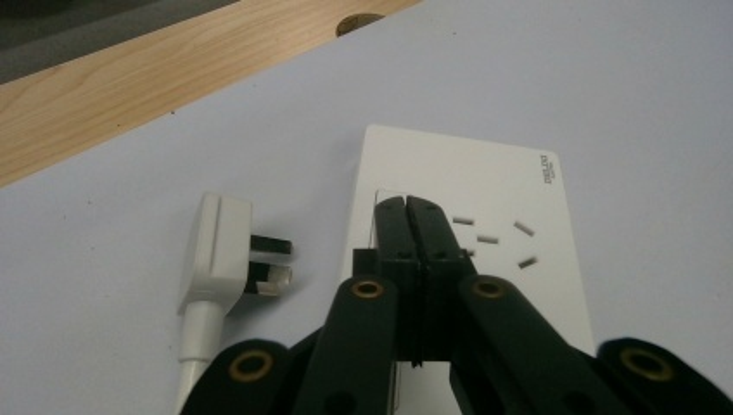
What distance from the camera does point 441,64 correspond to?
222 mm

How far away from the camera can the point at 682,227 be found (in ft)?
0.578

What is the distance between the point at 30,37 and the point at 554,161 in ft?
4.995

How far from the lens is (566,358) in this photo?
0.177 feet

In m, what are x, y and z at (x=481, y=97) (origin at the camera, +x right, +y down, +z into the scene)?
(0.064, -0.062, 0.211)

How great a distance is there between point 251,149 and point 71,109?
118 mm

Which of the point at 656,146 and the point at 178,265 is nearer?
the point at 178,265

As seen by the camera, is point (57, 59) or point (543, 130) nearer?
point (543, 130)

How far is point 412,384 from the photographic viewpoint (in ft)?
0.304

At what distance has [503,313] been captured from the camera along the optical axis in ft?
0.213

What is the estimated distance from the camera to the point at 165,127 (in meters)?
0.181

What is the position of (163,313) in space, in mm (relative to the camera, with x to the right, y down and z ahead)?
(-75, 39, 137)

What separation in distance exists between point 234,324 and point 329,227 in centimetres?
5.3

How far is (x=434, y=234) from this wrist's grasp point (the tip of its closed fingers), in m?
0.026

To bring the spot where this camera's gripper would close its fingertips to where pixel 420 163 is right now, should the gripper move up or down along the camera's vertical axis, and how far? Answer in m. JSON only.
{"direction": "up", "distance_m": 0.025}

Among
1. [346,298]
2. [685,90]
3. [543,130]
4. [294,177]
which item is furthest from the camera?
[685,90]

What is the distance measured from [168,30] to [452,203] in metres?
0.229

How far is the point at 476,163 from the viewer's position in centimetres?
15.4

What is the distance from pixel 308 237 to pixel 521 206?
0.086m

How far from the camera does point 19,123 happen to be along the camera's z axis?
0.201 meters

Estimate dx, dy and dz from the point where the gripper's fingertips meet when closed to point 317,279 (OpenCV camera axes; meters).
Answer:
(-0.029, 0.021, 0.035)

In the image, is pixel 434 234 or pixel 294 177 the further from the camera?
pixel 294 177

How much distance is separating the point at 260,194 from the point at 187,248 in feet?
0.135

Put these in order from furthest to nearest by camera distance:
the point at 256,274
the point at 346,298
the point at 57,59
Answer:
the point at 57,59, the point at 256,274, the point at 346,298

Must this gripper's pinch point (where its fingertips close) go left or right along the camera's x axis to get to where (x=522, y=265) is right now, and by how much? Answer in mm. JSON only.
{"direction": "right", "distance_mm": 46}

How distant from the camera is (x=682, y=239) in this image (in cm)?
17.3

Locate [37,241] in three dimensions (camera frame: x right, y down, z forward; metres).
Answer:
(-0.131, 0.013, 0.147)
